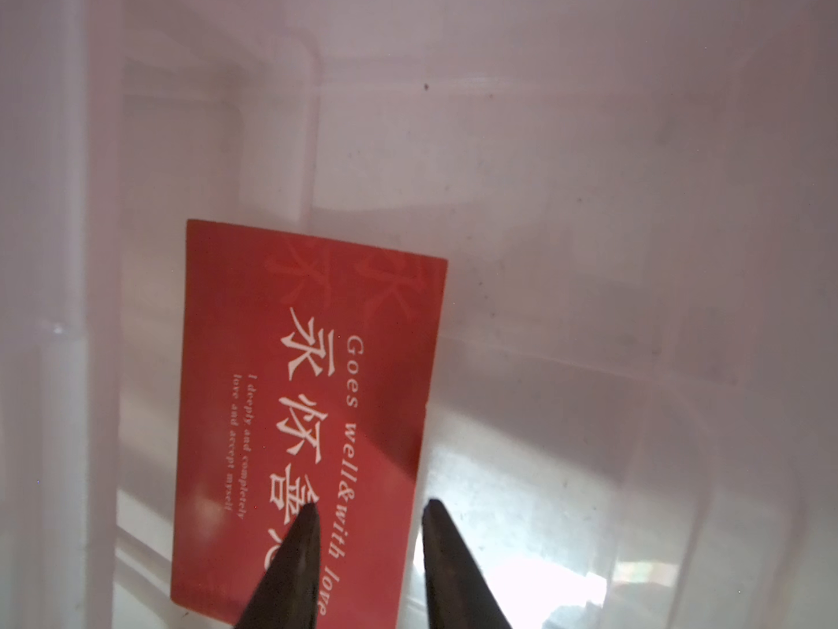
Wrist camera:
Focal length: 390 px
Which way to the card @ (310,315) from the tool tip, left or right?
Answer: Left!
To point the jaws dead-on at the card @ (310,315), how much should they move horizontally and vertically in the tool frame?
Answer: Shift 2.1 centimetres left and 3.0 centimetres up.
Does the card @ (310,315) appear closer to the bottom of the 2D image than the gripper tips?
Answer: No.
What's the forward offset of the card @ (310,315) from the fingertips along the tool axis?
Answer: Looks like 4.4 centimetres.
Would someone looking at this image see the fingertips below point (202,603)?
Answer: No.
